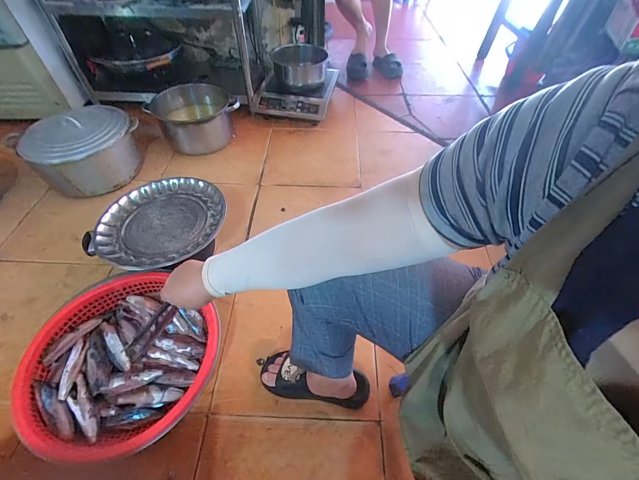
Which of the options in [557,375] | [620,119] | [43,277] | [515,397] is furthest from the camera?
[43,277]

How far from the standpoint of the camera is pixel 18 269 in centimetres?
100.4

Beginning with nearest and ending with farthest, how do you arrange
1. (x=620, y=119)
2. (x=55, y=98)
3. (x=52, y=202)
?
(x=620, y=119) < (x=52, y=202) < (x=55, y=98)

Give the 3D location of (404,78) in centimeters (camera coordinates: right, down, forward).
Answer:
(51.0, -97.1, 187.7)

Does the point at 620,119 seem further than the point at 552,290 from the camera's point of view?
No

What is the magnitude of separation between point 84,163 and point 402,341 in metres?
1.248

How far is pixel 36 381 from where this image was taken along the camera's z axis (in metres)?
0.668

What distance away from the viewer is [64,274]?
982 mm

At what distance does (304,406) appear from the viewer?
0.731 m

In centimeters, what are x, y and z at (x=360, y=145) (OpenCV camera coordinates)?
(18.9, -43.0, 142.3)

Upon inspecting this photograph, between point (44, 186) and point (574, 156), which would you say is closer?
point (574, 156)

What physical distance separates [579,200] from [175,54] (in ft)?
6.107

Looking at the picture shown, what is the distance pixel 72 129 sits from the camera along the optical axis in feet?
3.756

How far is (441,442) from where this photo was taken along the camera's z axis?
40.8 centimetres

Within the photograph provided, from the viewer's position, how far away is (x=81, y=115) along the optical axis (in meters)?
1.203

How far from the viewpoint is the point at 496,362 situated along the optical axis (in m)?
0.248

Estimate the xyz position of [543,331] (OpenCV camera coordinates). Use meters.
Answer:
(0.149, 0.061, 0.207)

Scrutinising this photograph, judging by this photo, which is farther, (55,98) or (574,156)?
(55,98)

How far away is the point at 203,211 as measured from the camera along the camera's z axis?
0.879m

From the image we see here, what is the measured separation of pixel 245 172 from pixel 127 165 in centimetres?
44.9

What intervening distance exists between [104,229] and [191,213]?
0.229 m

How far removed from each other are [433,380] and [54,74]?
201.0cm

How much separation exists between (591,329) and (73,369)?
2.961ft
